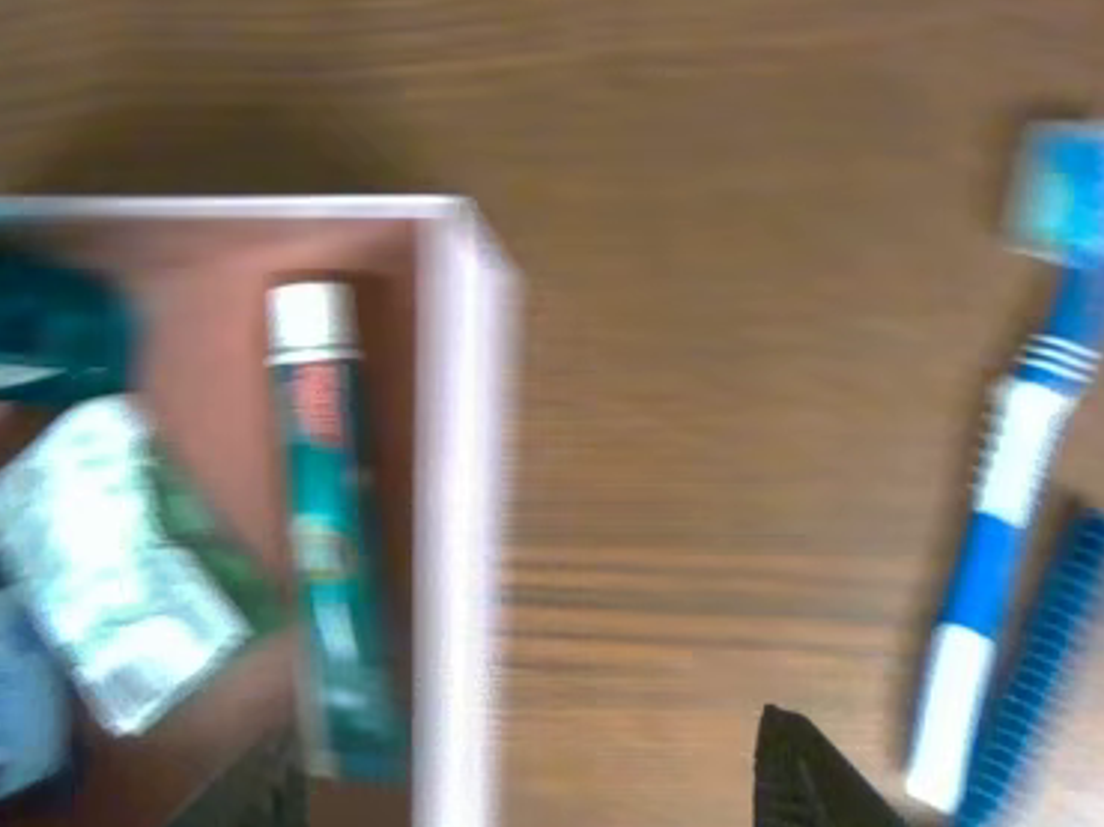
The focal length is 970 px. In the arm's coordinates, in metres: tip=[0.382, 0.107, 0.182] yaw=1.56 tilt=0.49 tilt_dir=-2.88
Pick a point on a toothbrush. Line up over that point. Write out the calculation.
Toothbrush: at (1087, 159)
Where the gripper would land: (588, 566)
Gap right in the image ≈ 0.137 m
Gap up in the image ≈ 0.114 m
Image right, in the arm's axes = (cos(yaw), sin(yaw)) = (cos(1.56), sin(1.56)) = (0.011, 1.000)
Image up, in the arm's axes = (-sin(yaw), cos(yaw)) = (-1.000, 0.011)
Move = gap right × image right + gap up × image up = 0.137 × (0.011, 1.000) + 0.114 × (-1.000, 0.011) = (-0.112, 0.138) m
New position = tip + move = (0.382, 0.107) + (-0.112, 0.138) = (0.270, 0.245) m
Length of the move = √((-0.112)² + 0.138²) = 0.178 m
Lined up to begin with (within 0.02 m)? 0.178 ≥ 0.02, so no
